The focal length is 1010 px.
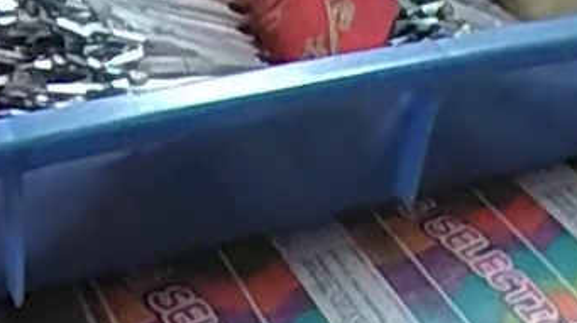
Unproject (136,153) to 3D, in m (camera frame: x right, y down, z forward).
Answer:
(-0.047, -0.003, 0.308)

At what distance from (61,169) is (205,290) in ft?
0.256

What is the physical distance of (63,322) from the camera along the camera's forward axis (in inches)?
12.64

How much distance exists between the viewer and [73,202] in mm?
317

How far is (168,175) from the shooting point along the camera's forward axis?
33.5cm

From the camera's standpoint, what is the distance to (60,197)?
30.8cm

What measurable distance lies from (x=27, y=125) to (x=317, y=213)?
13.6cm

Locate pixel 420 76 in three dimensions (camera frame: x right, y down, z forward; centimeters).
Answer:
(4.5, -2.9, 34.4)

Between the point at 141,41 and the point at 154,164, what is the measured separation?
51mm

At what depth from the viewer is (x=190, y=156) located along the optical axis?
12.96 inches

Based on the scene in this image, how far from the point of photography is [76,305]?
1.067ft

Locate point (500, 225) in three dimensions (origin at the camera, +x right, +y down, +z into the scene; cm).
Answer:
(8.2, 2.5, 39.2)

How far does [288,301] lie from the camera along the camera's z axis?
34.9 centimetres

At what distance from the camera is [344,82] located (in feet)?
1.082

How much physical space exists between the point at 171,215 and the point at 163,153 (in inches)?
1.72

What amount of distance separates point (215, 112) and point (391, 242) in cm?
10.3

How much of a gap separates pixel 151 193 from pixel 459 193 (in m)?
0.131

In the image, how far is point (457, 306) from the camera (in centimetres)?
35.8
